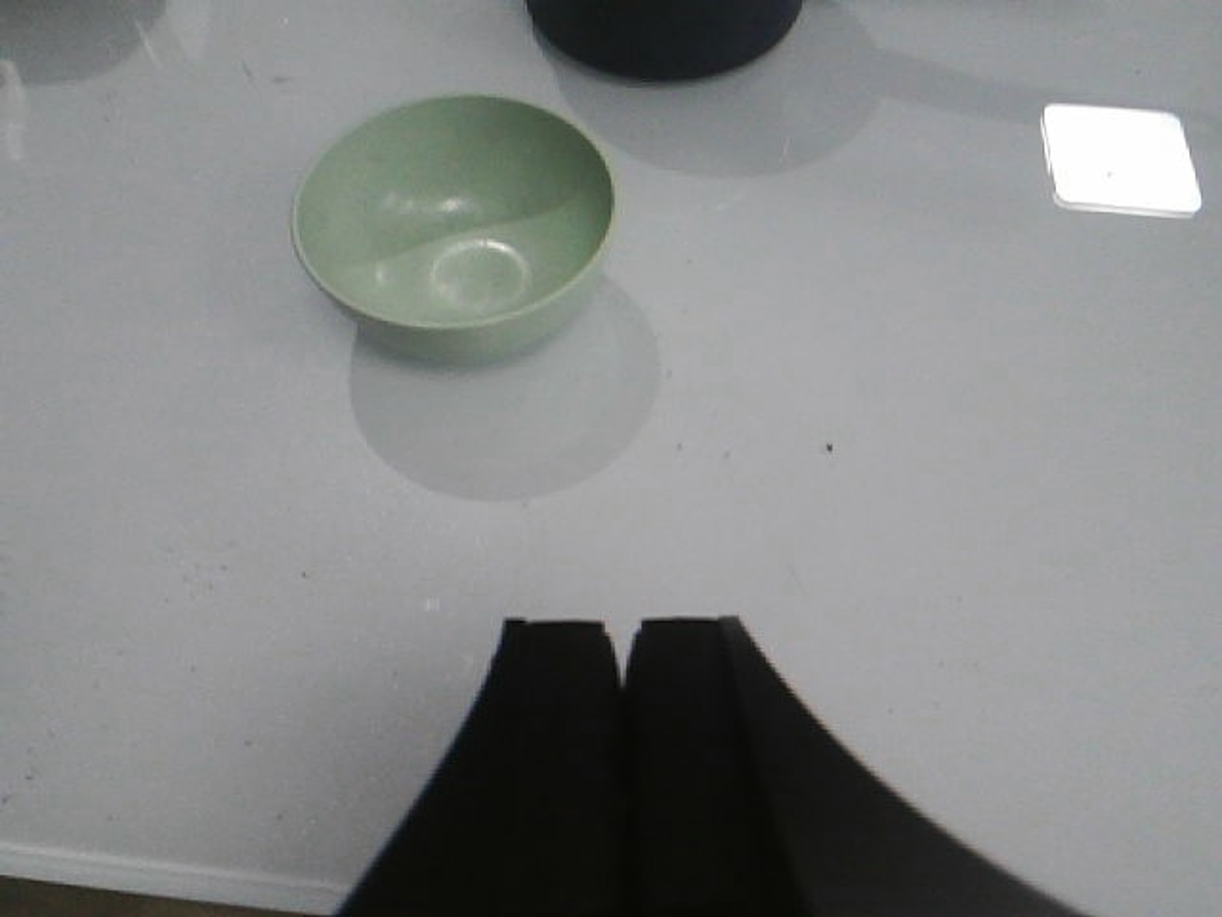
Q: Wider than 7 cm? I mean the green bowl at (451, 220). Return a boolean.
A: true
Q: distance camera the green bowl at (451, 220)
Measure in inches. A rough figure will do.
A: roughly 19 in
